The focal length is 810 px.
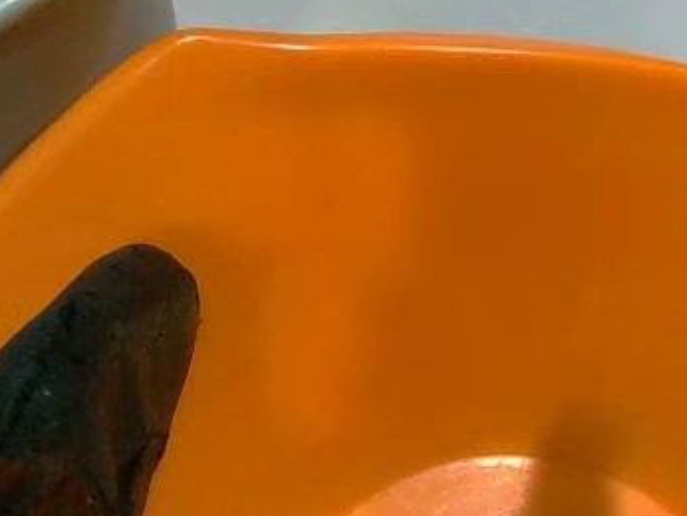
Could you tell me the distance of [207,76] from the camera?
0.390 ft

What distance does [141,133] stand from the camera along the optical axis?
0.116m

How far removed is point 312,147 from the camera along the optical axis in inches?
4.78

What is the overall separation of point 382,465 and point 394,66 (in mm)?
80

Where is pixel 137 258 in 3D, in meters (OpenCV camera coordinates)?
(-0.023, 0.000, 0.093)

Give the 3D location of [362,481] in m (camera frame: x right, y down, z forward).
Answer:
(0.004, 0.043, 0.157)

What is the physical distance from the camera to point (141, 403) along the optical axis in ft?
0.249

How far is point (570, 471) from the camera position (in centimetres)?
15.0

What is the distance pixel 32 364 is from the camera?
0.250ft

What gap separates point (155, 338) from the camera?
81 millimetres

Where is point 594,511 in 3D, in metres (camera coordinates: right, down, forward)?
(0.045, 0.046, 0.145)

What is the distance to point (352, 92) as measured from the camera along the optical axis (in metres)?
0.122

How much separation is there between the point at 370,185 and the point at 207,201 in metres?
0.024

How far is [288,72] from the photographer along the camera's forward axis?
0.120 meters
